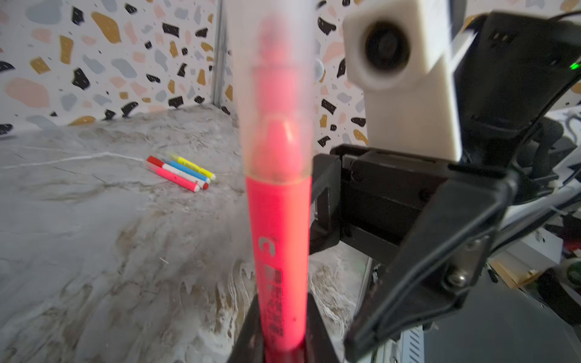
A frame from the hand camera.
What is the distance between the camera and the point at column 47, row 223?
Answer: The camera is 0.308 m from the point at column 47, row 223.
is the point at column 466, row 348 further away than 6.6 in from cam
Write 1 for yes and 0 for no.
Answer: 1
